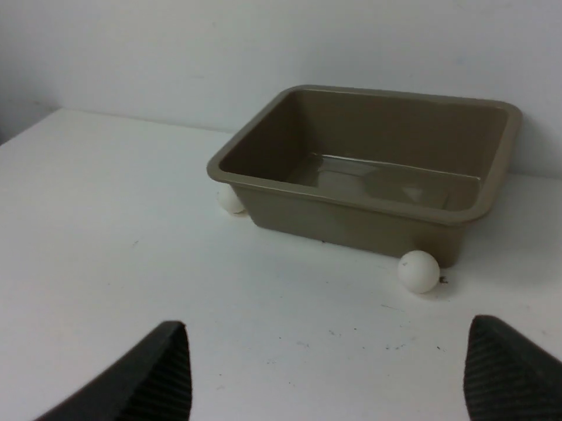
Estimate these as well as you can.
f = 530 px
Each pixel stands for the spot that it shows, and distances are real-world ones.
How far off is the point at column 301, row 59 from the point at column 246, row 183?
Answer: 23.9 cm
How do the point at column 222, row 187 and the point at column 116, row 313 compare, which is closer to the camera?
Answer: the point at column 116, row 313
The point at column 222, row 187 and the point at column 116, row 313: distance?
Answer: 19.4 cm
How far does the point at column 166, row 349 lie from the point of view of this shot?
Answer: 10.4 cm
